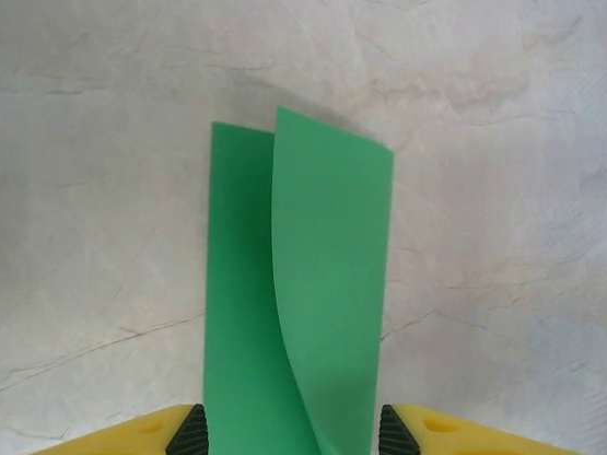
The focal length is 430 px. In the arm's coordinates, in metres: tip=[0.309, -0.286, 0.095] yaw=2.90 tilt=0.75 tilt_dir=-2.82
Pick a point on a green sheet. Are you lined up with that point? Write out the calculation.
Green sheet: pixel (301, 202)
Where the gripper would land if lowered vertically: (157, 349)
Error right in the image ≈ 0.063 m
Error up in the image ≈ 0.054 m
Image right, in the arm's axes = (cos(yaw), sin(yaw)) = (cos(2.90), sin(2.90)) = (-0.971, 0.239)
Image up, in the arm's axes = (-sin(yaw), cos(yaw)) = (-0.239, -0.971)
Move = error right × image right + error up × image up = 0.063 × (-0.971, 0.239) + 0.054 × (-0.239, -0.971) = (-0.074, -0.037) m
Goal = tip + move = (0.309, -0.286) + (-0.074, -0.037) = (0.235, -0.323) m
Length of the move = √((-0.074)² + (-0.037)²) = 0.083 m
Lined up (within 0.02 m)? 0.083 ≥ 0.02, so no
